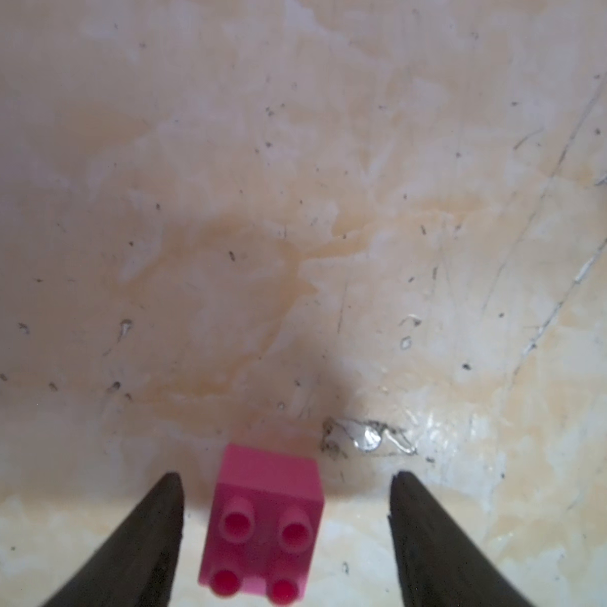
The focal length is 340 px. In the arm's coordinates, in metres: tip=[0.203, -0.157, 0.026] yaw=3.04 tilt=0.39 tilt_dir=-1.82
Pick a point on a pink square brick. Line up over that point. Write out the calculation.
Pink square brick: pixel (268, 498)
Going straight down, the gripper lands at: (283, 486)
Gap right in the picture ~ -0.005 m
Gap up in the picture ~ -0.002 m
Picture right, in the arm's axes = (cos(yaw), sin(yaw)) = (cos(3.04), sin(3.04)) = (-0.995, 0.101)
Picture up, in the arm's axes = (-sin(yaw), cos(yaw)) = (-0.101, -0.995)
Move = gap right * picture right + gap up * picture up = -0.005 * (-0.995, 0.101) + (-0.002) * (-0.101, -0.995) = (0.005, 0.001) m
Goal = tip + move = (0.203, -0.157) + (0.005, 0.001) = (0.208, -0.156) m
Length of the move = sqrt(0.005**2 + 0.001**2) = 0.005 m
Lined up before moving (within 0.02 m)? 0.005 < 0.02, so yes
